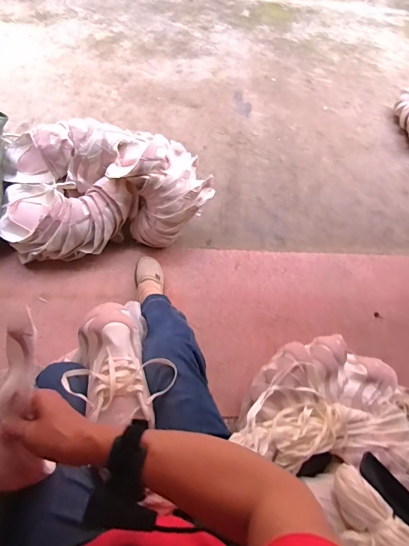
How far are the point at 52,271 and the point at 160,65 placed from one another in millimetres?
1368

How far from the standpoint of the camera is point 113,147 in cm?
102.8

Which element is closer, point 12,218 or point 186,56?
point 12,218

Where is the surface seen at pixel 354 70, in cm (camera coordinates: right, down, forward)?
(90.5, -122.2, 204.1)

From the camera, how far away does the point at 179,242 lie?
1.196 meters

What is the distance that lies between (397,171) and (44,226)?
147.2cm

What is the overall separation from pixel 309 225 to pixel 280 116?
0.684 m

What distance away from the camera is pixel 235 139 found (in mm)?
1532

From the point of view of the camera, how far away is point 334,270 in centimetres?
129.3

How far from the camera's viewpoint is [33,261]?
1.042 meters

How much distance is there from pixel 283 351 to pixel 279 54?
185.1cm

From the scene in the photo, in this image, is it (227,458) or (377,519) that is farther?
(377,519)

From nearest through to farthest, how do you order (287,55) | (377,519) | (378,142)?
(377,519) < (378,142) < (287,55)

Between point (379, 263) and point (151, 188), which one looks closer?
point (151, 188)

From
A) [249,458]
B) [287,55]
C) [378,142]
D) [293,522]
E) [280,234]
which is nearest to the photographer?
[293,522]

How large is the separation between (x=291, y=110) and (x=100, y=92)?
97.2cm

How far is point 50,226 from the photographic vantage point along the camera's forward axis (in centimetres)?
97.2

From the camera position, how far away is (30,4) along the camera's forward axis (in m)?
1.921

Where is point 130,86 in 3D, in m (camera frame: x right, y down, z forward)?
(-0.373, -0.949, 1.649)

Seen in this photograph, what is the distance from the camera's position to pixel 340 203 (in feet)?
4.799

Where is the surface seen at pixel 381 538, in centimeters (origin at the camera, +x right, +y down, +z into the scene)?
(32.6, 48.6, 77.1)

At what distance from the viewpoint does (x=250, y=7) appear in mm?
2269

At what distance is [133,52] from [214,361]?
1.719 m
